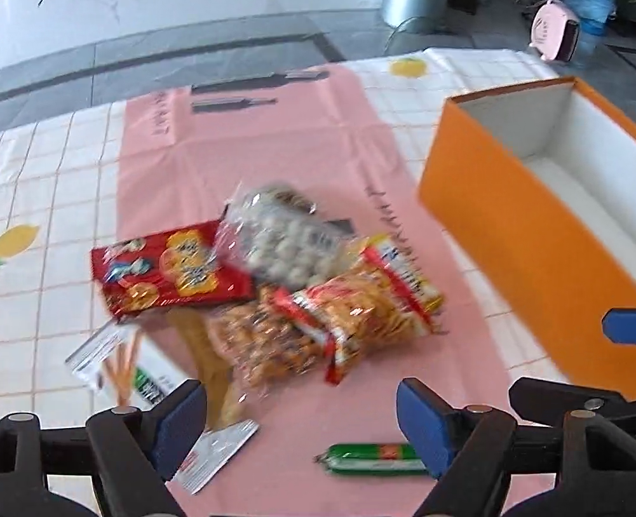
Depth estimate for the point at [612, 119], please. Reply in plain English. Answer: Maybe 43.1 cm.
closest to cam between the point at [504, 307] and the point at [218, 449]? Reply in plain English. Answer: The point at [218, 449], by the look of it.
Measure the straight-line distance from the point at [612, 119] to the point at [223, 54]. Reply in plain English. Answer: roughly 128.0 cm
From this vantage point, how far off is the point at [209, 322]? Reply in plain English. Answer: Roughly 33.2 cm.
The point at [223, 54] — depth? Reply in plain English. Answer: Maybe 142.6 cm.
